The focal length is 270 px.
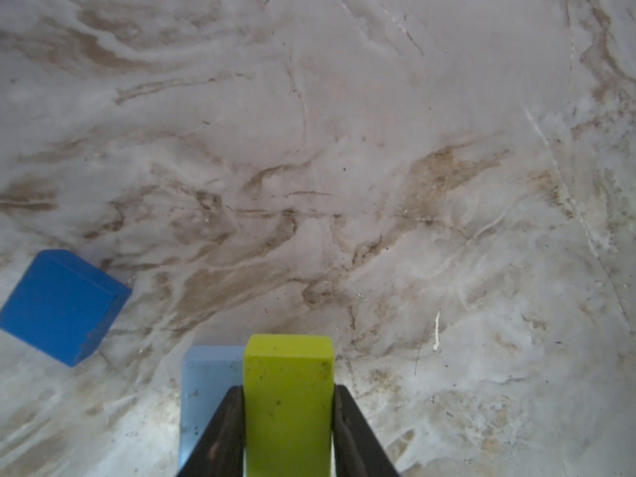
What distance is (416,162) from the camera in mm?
139

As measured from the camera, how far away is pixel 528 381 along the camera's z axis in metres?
0.153

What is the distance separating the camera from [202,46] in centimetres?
11.5

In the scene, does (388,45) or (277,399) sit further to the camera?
(388,45)

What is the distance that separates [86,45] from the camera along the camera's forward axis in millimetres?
103

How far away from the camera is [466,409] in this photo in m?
0.143

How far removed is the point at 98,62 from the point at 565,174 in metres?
0.232

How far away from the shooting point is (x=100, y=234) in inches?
4.05

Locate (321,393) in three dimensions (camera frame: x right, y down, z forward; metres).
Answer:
(0.001, 0.046, 0.084)

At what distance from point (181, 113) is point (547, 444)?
0.245 metres

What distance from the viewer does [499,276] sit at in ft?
0.492

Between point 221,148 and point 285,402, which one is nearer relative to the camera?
point 285,402

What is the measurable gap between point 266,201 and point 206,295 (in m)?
0.047

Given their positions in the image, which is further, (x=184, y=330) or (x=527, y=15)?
(x=527, y=15)

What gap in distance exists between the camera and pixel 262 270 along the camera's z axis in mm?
119

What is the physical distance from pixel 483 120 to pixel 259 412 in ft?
0.536

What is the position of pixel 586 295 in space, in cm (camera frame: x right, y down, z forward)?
(14.8, 3.0, 16.4)
